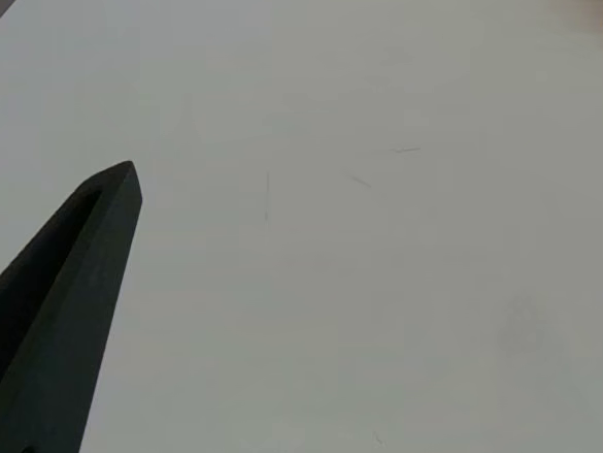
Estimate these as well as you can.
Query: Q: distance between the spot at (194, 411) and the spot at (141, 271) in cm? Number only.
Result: 7.4
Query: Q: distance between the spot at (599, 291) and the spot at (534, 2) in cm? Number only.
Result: 26.9
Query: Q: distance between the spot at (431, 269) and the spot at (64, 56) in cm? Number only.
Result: 29.1
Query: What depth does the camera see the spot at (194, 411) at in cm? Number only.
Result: 23.2
